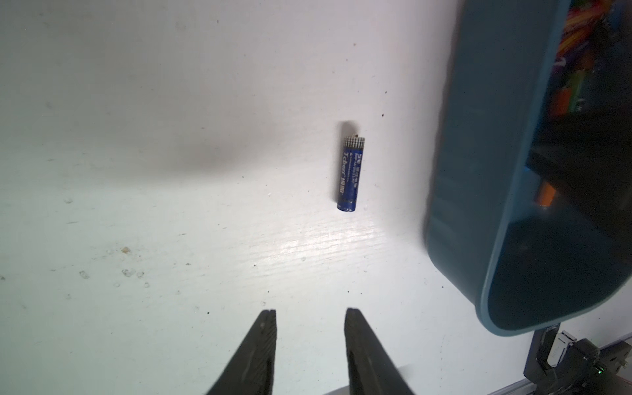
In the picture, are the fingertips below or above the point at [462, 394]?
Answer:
In the picture, the fingertips are above the point at [462, 394].
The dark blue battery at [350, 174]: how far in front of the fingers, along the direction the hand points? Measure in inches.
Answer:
Only counting the approach direction, the dark blue battery at [350, 174] is forward of the fingertip plane by 2.8 in.
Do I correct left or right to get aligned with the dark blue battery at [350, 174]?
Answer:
The side of the gripper that the dark blue battery at [350, 174] is on is the right.
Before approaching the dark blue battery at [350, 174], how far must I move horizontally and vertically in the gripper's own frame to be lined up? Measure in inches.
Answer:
The alignment correction needed for the dark blue battery at [350, 174] in the gripper's own frame is 0.9 in to the right and 1.4 in up.
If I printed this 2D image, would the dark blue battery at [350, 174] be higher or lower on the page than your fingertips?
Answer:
The dark blue battery at [350, 174] is higher in the 2D image.
